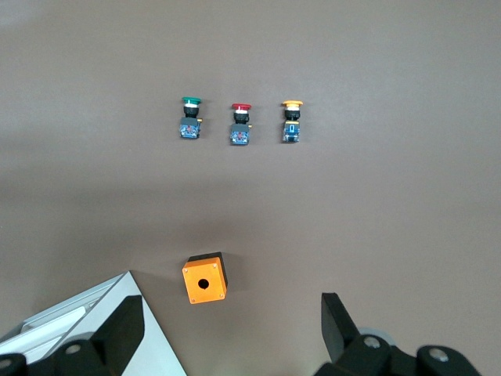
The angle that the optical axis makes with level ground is 80°.
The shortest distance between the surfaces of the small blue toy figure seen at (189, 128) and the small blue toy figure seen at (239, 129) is 2.2 inches.
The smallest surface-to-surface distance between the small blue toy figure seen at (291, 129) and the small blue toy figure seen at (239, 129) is 2.4 inches.
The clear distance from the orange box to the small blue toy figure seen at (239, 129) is 9.0 inches.
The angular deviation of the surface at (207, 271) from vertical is 86°.
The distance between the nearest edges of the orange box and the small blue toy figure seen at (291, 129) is 10.4 inches.
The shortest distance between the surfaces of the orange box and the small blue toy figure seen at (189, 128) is 9.6 inches.
